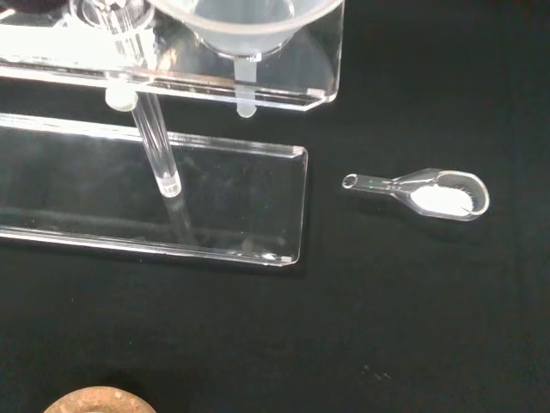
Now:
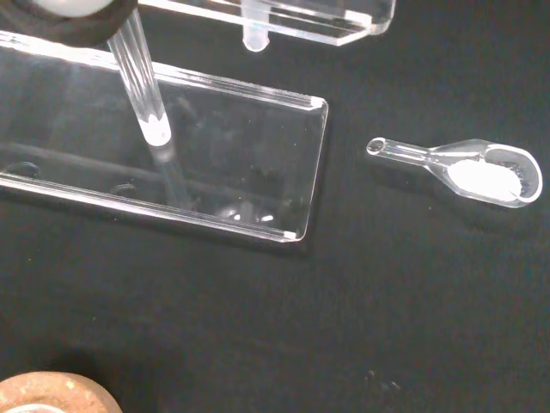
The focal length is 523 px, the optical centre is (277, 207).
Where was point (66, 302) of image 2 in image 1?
[106, 331]
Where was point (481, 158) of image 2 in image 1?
[435, 183]
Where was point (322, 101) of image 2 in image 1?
[302, 149]
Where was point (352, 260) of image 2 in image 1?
[340, 275]
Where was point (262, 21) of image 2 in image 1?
[250, 99]
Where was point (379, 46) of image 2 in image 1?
[344, 101]
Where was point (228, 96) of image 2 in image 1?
[224, 152]
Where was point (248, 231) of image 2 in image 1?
[252, 260]
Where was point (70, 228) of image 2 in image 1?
[104, 271]
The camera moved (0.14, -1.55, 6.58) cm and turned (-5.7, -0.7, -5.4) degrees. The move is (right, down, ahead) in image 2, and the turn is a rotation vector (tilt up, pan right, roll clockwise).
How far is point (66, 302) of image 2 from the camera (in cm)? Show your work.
In image 1: (106, 331)
Lens distortion: small
Without the rotation = (106, 331) rotated by (5.7, 0.7, 5.4) degrees = (108, 261)
Parallax in x = 108 - 66 = 42 px
Pixels from centre = 108 - 277 = -169 px
Depth = (focal length · move right - pixels from centre · move ahead) / parallax = (523 · 0.14 - (-169) · 6.58) / 42 = (73.22 - (-1112.02)) / 42 = 1185.24 / 42 = 28.2 cm
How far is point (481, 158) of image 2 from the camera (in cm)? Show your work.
In image 1: (435, 183)
Lens distortion: small
Without the rotation = (435, 183) rotated by (5.7, 0.7, 5.4) degrees = (447, 146)
Parallax in x = 447 - 481 = -34 px
Pixels from centre = 447 - 277 = 170 px
Depth = (focal length · move right - pixels from centre · move ahead) / parallax = (523 · 0.14 - 170 · 6.58) / (-34) = (73.22 - 1118.6) / (-34) = -1045.38 / (-34) = 30.7 cm
